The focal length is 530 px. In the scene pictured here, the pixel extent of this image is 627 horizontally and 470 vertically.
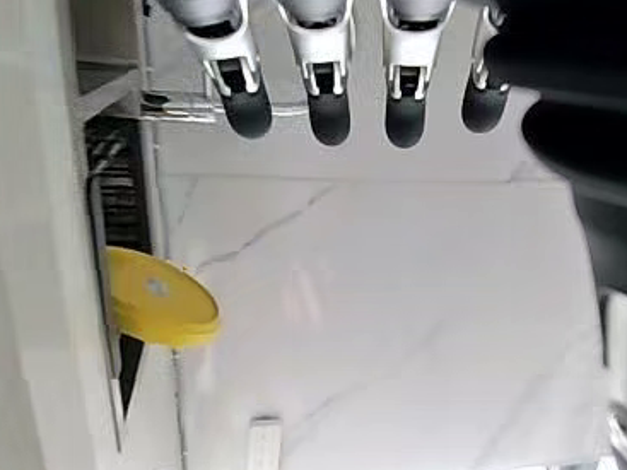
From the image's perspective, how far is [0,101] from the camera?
1.270 feet

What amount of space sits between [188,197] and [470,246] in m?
0.550

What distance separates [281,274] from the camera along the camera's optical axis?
105.3 centimetres

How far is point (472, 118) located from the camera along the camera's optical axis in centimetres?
19.4

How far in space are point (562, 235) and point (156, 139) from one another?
810 millimetres

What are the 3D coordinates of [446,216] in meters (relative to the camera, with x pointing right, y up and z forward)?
(0.269, 0.040, 1.052)

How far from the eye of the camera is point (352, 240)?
3.440ft

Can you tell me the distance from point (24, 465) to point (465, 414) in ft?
3.159

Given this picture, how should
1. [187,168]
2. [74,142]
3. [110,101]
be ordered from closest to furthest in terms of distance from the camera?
1. [74,142]
2. [110,101]
3. [187,168]

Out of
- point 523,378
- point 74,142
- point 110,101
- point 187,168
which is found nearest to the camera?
point 74,142

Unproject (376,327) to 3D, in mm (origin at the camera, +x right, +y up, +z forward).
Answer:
(134, -196, 1119)

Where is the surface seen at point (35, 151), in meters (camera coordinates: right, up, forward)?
(-0.180, 0.054, 0.402)

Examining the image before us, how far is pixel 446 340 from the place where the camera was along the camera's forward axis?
3.774ft

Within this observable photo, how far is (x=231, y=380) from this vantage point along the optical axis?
1.115 m

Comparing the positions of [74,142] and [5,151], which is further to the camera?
[74,142]

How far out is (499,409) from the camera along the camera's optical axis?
1.228 metres

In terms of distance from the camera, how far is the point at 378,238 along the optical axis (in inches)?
41.47

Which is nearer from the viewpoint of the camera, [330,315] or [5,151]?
[5,151]

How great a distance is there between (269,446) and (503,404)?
55.9cm

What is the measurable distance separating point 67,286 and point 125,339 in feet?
0.713

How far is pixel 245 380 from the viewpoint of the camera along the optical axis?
112.0cm

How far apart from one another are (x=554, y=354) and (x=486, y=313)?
0.749 ft
